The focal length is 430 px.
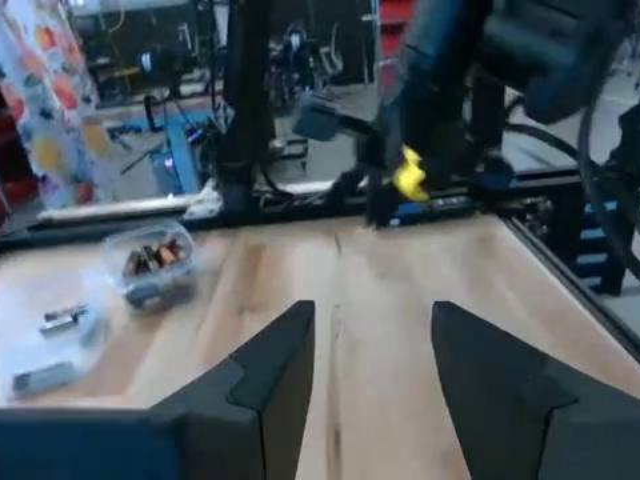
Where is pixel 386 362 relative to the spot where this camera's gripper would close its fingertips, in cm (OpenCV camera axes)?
(3.9, 7.9, 24.1)

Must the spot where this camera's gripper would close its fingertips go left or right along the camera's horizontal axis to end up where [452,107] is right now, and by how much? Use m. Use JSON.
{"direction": "right", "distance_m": 0.073}

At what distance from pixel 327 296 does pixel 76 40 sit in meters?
3.296

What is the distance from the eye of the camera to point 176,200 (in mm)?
730

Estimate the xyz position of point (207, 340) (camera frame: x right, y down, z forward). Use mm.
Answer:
(-104, 94, 407)

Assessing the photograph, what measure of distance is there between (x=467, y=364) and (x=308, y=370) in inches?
1.22

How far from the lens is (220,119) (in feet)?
1.828

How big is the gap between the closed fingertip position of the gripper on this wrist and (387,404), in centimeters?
22.6

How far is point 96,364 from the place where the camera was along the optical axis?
0.394m

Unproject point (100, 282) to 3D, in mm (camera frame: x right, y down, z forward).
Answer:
(-269, 52, 541)

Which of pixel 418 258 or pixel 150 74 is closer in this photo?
pixel 418 258

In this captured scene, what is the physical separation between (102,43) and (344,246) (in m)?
3.597

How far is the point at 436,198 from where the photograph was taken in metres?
0.612

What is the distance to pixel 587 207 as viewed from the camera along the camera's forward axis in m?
0.609

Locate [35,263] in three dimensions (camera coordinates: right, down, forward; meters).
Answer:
(-0.396, 0.033, 0.614)

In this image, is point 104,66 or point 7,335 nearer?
point 7,335

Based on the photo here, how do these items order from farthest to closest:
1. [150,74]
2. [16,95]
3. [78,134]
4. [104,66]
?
[104,66]
[78,134]
[16,95]
[150,74]

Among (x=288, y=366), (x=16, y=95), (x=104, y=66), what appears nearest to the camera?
(x=288, y=366)

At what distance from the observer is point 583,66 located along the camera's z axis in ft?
0.749

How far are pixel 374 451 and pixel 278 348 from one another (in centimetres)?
23.5

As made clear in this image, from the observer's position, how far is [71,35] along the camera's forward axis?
289.1cm

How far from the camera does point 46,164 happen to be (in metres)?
2.585

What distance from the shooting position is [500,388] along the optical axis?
0.228 ft

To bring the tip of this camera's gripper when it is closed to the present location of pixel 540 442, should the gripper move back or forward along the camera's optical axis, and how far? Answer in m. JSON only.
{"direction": "back", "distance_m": 0.051}

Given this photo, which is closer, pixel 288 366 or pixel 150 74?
pixel 288 366

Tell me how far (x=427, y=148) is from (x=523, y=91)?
0.213 feet

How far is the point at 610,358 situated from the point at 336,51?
3495 millimetres
